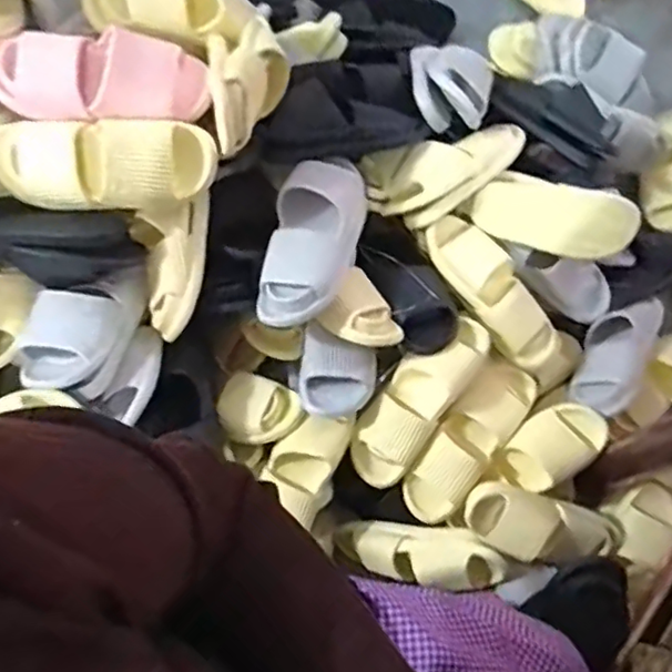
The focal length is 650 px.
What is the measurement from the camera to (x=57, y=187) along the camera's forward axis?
2.839 ft

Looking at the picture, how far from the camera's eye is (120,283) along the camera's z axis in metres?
0.931

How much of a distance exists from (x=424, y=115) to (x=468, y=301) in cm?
30.7

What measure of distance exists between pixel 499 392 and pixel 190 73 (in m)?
0.638

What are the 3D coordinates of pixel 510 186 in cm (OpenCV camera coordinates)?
(28.7, -24.1, 107.1)

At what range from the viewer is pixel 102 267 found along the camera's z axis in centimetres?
91.1

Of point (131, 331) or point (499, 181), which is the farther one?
point (499, 181)

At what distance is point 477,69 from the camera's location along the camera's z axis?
3.765 feet

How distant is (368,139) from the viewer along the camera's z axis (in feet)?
3.301

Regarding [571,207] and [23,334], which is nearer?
[23,334]

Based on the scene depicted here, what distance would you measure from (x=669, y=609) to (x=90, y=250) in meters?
0.782

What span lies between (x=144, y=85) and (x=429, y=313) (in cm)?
50.0

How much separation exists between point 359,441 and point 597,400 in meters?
0.406

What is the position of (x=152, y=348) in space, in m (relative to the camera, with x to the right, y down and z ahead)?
(-0.261, 0.020, 0.930)

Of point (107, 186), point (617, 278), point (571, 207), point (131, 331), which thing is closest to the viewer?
point (107, 186)

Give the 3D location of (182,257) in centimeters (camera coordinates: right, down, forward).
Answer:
(-20.9, -10.5, 89.9)

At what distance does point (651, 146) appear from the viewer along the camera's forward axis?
1.275 meters

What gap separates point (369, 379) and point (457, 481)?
0.697ft

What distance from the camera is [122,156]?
81.3 centimetres

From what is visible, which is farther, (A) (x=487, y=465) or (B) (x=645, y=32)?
(B) (x=645, y=32)

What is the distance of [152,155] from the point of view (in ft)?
2.729

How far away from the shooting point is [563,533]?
0.934 metres

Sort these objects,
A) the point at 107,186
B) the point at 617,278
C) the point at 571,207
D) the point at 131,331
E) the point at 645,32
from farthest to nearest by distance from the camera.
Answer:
1. the point at 645,32
2. the point at 617,278
3. the point at 571,207
4. the point at 131,331
5. the point at 107,186
